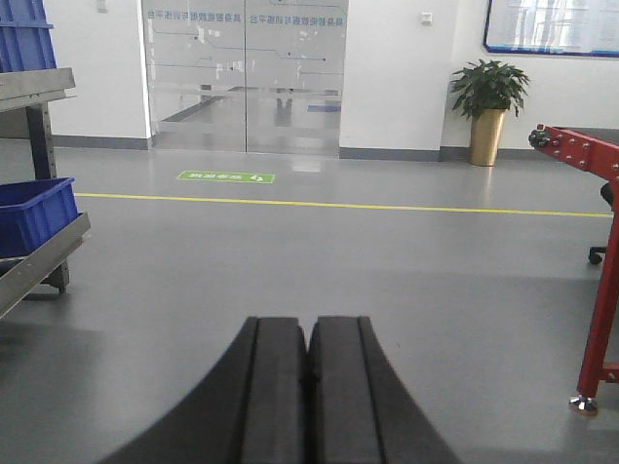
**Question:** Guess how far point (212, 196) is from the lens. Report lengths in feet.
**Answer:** Approx. 10.6 feet.

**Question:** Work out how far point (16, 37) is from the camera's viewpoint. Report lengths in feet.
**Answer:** Approx. 4.7 feet.

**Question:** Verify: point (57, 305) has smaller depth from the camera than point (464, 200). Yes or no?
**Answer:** Yes.

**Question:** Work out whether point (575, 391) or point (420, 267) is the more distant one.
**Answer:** Point (420, 267).

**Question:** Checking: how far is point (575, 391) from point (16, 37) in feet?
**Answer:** Approx. 6.8 feet.

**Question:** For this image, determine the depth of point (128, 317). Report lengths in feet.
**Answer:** Approx. 6.0 feet.

